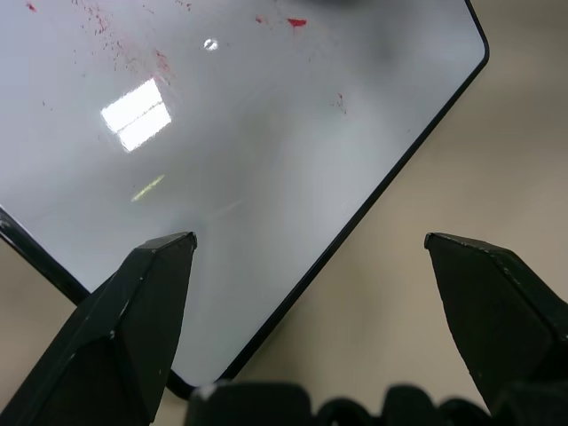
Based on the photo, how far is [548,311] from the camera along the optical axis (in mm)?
62

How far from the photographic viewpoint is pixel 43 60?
104mm

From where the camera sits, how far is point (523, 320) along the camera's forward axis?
0.213 feet

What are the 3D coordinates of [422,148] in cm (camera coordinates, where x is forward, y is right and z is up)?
(19.5, 7.8, 3.7)

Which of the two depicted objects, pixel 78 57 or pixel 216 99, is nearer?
pixel 78 57

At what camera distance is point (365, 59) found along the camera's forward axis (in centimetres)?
17.5

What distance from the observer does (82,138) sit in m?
0.11

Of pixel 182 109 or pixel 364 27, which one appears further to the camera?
pixel 364 27

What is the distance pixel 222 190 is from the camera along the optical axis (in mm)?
129

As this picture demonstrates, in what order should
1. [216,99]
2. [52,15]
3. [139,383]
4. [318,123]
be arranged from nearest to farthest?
[139,383], [52,15], [216,99], [318,123]

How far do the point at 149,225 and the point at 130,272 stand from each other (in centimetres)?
4.8

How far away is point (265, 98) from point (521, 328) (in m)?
0.12

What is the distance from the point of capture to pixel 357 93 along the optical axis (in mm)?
170

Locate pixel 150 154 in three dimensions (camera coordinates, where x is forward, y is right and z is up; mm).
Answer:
(118, -45, 20)

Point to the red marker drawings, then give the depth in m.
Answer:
(297, 22), 0.155 m

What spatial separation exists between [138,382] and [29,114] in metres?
0.09

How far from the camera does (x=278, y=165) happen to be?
5.66 inches
